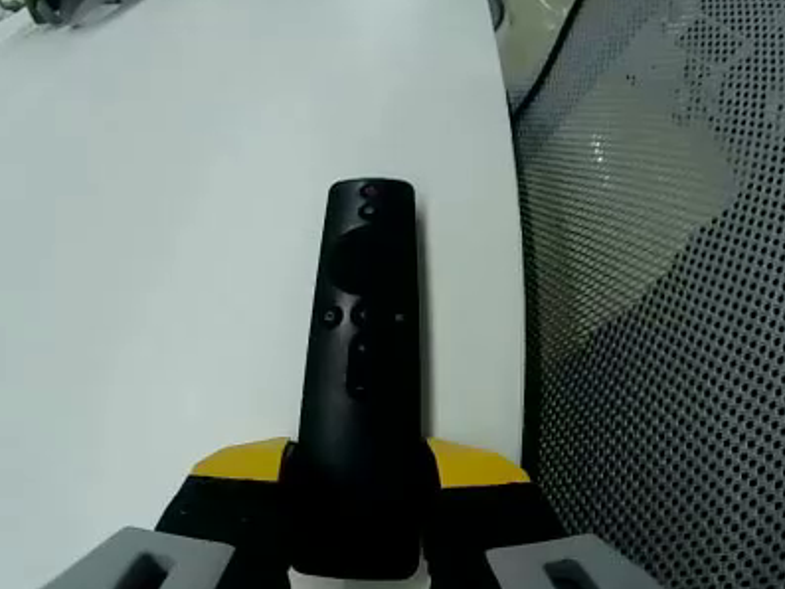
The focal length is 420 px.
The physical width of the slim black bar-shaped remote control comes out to 1.3 inches.
